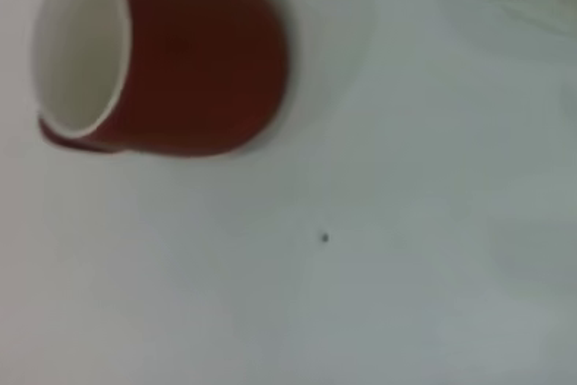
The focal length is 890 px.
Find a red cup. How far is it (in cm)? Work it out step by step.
Pixel: (158, 57)
Endpoints: (32, 46), (287, 60)
Span in the image = √((287 − 32)² + (60 − 46)²) = 255 px
Real span ≈ 11.3 cm
Depth = focal length × real span ÷ span in the image = 890 × 11.3 ÷ 255 = 39.4 cm
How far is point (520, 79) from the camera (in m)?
0.352
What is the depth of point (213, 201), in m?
0.466
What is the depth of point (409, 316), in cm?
38.7
